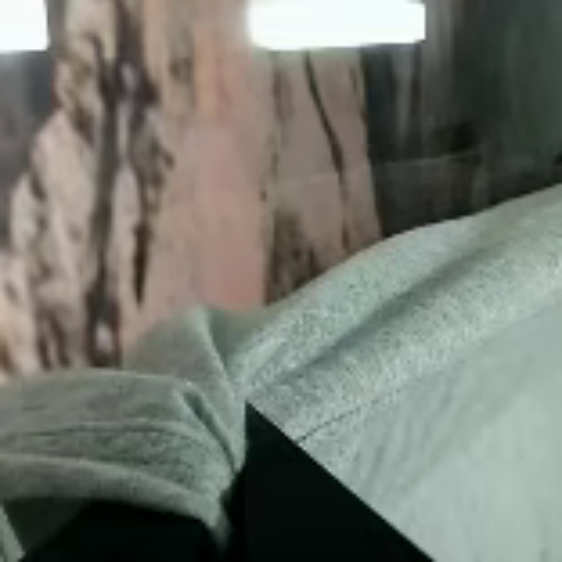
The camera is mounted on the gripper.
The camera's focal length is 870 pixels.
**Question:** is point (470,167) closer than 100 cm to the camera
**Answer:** Yep.

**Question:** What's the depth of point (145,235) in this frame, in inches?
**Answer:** 12.9

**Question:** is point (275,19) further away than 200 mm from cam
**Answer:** Yep.

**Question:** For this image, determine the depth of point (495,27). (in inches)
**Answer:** 20.6

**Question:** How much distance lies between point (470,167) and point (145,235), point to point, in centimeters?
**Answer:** 25.2

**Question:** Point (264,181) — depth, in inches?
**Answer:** 14.9

